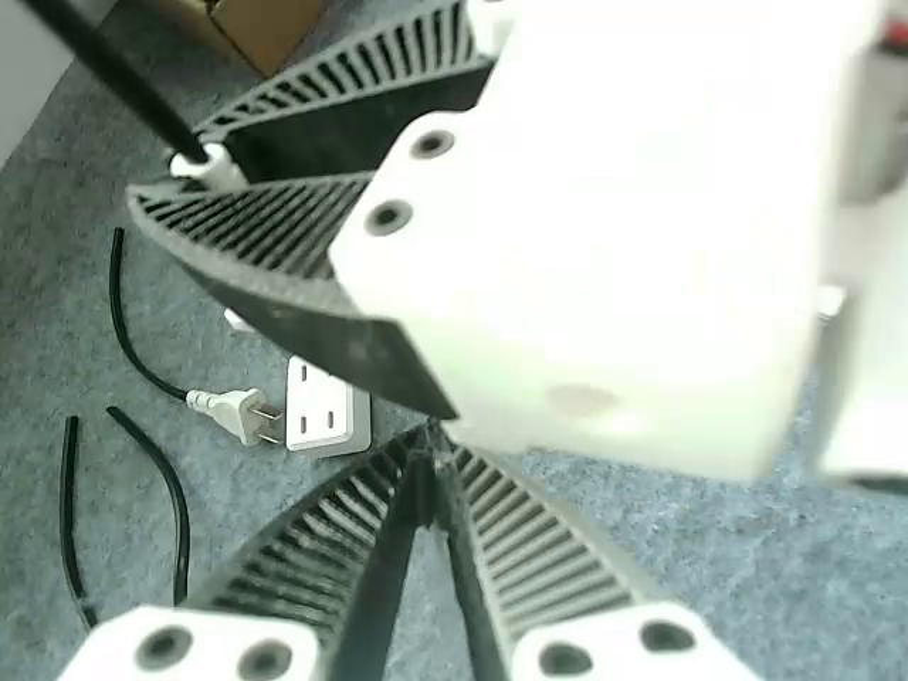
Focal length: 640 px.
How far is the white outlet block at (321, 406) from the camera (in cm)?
25.8
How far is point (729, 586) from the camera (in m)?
0.210
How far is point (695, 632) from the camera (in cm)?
7.4
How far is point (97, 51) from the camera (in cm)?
8.1
